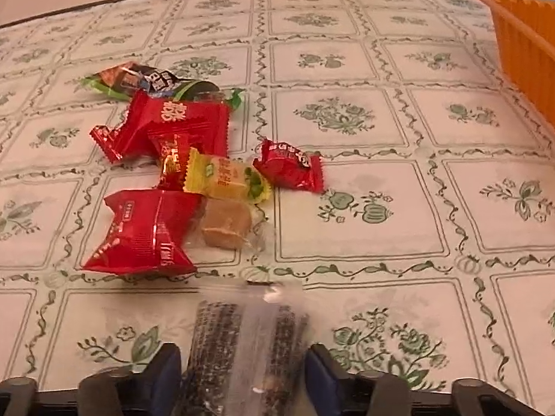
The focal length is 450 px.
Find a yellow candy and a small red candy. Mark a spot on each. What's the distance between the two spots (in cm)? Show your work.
Yellow candy: pixel (227, 176), depth ≈ 22.7 cm
Small red candy: pixel (288, 164), depth ≈ 23.0 cm
Difference across the image ≈ 3.2 cm
Depth difference = 23.0 − 22.7 = 0.3 cm
Straight-line distance = √(difference across the image² + depth difference²) = √(3.2² + 0.3²) = 3.2 cm
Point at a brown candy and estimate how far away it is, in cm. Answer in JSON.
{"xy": [224, 221], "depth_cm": 21.2}
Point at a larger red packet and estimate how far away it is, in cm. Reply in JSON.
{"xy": [178, 114], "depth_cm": 25.4}
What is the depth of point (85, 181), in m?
0.27
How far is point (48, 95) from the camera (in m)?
0.36
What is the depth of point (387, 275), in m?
0.20
